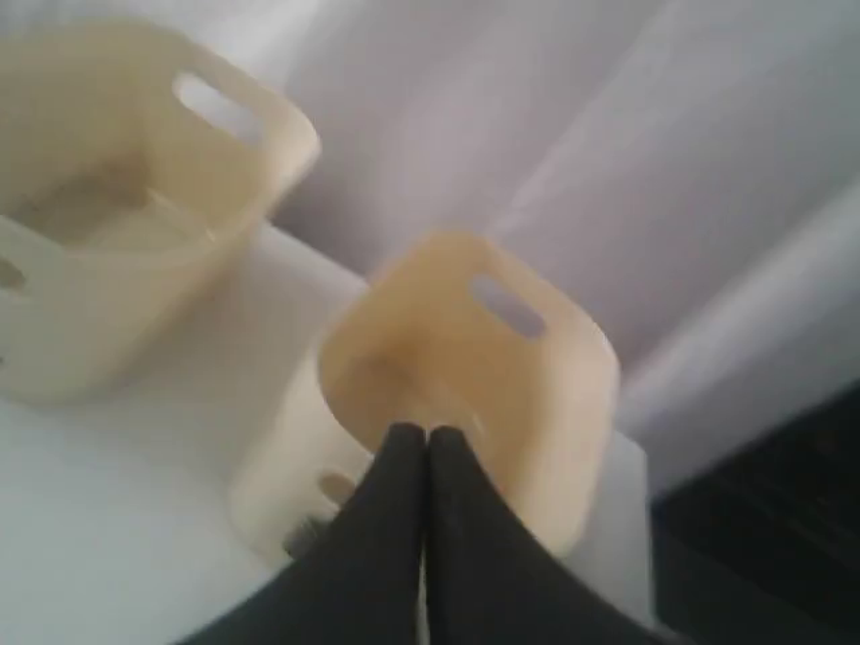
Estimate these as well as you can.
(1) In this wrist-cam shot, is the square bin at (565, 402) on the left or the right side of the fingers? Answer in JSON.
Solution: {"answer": "right"}
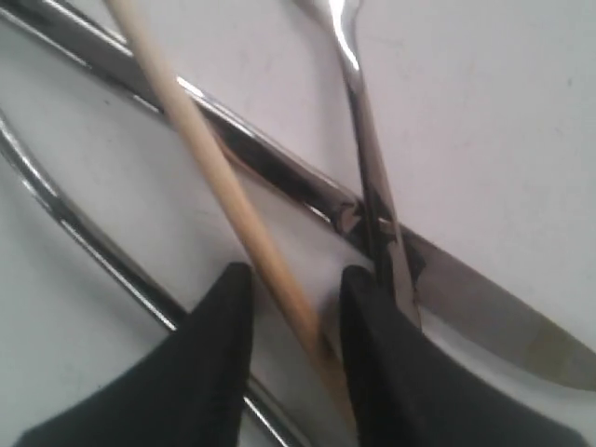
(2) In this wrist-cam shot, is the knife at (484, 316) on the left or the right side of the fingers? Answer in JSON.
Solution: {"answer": "right"}
